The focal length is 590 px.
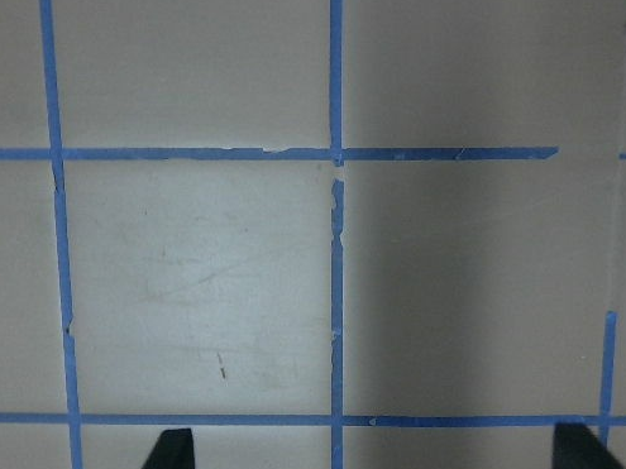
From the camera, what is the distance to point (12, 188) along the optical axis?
511mm

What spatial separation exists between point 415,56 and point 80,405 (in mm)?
427

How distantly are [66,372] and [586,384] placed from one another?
0.465 m

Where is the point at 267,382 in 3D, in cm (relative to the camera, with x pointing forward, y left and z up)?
(52.8, 4.1, -13.3)

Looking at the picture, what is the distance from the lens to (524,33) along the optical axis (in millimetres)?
478

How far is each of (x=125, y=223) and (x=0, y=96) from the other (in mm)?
149

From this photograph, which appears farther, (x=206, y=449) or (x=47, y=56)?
(x=206, y=449)

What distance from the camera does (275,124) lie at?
49.6 centimetres

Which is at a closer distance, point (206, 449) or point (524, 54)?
point (524, 54)

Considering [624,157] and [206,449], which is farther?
[206,449]

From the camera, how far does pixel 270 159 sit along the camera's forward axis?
1.640 ft

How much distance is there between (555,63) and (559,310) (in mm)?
210

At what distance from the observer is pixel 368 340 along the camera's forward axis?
0.519 m

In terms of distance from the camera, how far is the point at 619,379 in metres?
0.517

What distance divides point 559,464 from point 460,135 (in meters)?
0.383

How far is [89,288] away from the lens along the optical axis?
1.711ft

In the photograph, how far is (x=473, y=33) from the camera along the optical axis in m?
0.480

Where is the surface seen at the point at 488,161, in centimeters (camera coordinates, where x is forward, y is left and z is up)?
(49.4, -14.9, 6.2)

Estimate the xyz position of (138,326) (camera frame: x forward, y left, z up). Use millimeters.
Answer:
(525, 155, -82)

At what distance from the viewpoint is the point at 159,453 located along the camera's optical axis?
132 mm

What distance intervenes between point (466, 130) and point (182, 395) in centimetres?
34.1
